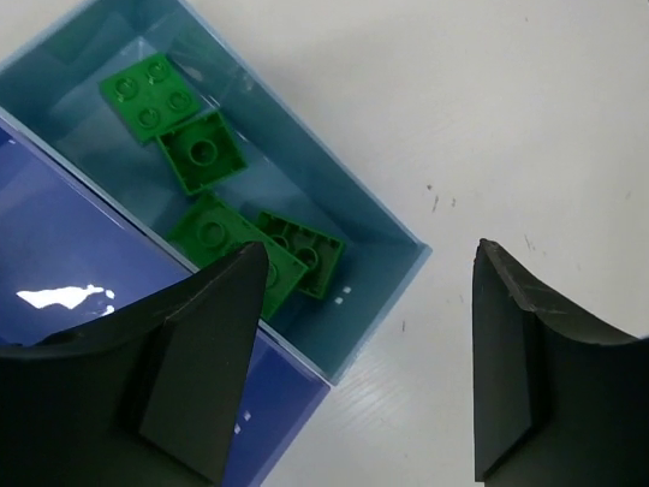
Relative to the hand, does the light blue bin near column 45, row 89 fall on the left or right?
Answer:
Pretty sure it's left.
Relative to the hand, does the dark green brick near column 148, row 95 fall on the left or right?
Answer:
Pretty sure it's left.
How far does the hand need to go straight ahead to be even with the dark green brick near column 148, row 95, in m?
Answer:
Still 0.091 m.
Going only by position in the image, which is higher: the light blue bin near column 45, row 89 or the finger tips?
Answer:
The light blue bin near column 45, row 89 is higher in the image.
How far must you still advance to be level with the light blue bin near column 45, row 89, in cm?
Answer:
The light blue bin near column 45, row 89 is 7.3 cm ahead.
